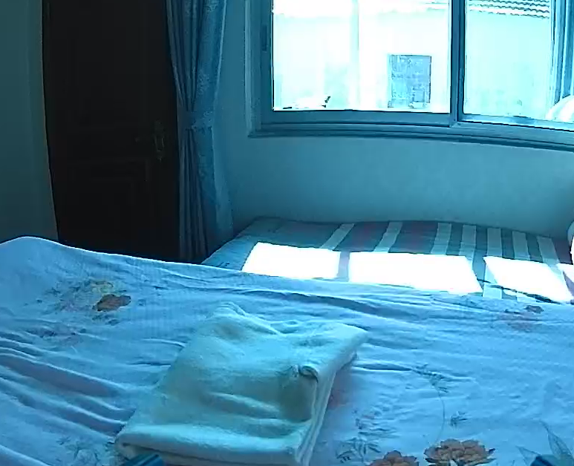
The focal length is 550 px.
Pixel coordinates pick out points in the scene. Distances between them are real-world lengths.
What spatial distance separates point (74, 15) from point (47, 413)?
2.536 metres

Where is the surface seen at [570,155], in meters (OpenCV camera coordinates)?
(1.107, -0.346, 1.990)

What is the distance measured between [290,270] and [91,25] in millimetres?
1715

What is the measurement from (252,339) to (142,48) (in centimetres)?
217.9

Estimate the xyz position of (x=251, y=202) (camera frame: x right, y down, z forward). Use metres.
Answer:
(-0.160, -0.139, 2.474)

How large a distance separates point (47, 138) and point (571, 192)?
8.397 feet

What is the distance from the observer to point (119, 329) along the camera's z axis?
2.467 ft

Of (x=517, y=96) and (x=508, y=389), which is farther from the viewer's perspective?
(x=517, y=96)

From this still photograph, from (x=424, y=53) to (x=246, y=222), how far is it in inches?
42.11

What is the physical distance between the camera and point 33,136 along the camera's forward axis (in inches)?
107.20

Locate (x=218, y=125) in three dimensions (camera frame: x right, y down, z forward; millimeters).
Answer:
(-303, -475, 2399)

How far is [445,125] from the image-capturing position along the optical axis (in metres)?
2.172

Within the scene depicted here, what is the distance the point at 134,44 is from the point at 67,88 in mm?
470

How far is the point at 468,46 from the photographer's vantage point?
2123mm

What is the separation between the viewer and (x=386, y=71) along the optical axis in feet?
7.491

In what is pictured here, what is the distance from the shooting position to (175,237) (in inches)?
102.68

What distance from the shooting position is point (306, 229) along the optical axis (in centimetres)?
226.7

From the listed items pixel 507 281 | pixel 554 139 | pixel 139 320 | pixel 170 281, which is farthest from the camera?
pixel 554 139

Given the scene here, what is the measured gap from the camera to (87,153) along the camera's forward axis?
2.706 meters

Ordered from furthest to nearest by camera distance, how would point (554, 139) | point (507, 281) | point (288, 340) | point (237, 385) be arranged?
point (554, 139), point (507, 281), point (288, 340), point (237, 385)

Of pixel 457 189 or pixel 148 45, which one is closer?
pixel 457 189

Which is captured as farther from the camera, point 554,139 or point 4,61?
point 4,61

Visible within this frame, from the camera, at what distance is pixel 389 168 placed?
7.405 feet
